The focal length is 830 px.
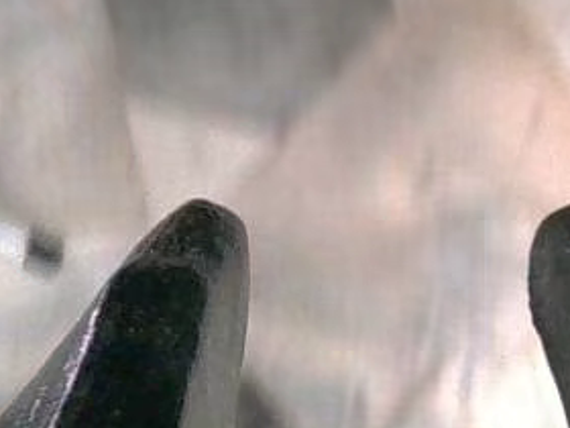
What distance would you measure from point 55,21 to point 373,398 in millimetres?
512

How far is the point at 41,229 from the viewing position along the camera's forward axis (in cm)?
79.3

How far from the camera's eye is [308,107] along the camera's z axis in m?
0.822

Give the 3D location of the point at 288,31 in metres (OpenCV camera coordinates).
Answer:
(0.004, -0.190, 0.856)

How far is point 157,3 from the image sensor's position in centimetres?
88.1

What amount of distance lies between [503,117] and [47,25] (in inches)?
19.07

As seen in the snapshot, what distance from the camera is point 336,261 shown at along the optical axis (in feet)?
2.473

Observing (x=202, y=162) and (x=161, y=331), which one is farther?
(x=202, y=162)

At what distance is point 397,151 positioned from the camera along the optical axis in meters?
0.795

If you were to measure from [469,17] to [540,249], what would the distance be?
785mm

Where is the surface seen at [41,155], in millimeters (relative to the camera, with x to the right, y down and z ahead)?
(-238, -58, 825)

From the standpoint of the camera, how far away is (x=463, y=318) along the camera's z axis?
720mm

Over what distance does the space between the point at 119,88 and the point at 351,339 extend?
13.78 inches

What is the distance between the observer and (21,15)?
0.888 m

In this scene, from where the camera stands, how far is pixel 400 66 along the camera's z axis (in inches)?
32.68

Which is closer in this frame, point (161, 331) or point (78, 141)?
point (161, 331)

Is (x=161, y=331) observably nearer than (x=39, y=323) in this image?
Yes

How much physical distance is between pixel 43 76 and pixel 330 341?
0.406 metres

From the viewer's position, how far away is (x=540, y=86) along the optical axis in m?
0.808

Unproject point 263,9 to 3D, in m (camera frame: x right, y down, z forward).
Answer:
(-0.022, -0.216, 0.868)

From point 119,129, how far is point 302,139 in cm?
18.3
